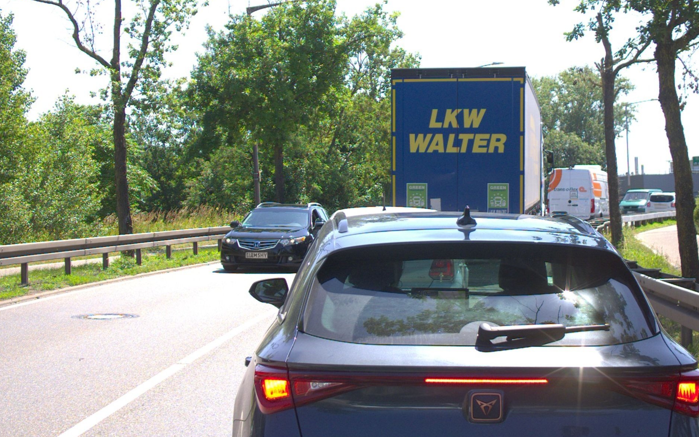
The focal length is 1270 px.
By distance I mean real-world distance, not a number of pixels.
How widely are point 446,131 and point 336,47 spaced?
1540cm

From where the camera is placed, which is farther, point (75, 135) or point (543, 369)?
point (75, 135)

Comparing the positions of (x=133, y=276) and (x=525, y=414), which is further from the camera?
(x=133, y=276)

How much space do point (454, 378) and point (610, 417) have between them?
0.53 meters

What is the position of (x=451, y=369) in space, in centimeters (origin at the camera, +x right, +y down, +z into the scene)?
(32, 47, 400)

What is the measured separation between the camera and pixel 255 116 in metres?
41.1

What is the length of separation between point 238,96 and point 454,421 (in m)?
36.2

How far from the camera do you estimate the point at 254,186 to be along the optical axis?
52940 millimetres

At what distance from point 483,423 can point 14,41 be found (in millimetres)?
28270

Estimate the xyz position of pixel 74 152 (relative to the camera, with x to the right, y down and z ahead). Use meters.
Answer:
(-8.21, -1.97, 38.03)

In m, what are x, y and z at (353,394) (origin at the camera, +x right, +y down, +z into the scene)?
(0.01, 0.54, 3.96)

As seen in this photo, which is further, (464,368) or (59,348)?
(59,348)

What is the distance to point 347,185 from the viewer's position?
54746 millimetres

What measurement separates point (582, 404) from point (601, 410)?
0.08m

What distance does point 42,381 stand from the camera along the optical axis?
415 inches

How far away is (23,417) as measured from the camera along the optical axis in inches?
350

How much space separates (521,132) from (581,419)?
20278mm

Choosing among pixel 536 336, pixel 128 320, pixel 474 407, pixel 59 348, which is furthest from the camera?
pixel 128 320

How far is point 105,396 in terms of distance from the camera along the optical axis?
32.1 feet

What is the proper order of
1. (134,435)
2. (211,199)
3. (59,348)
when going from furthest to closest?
(211,199) > (59,348) > (134,435)

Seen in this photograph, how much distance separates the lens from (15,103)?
29007 millimetres

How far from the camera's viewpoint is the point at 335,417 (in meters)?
3.98

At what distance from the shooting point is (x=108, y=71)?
27.4 metres
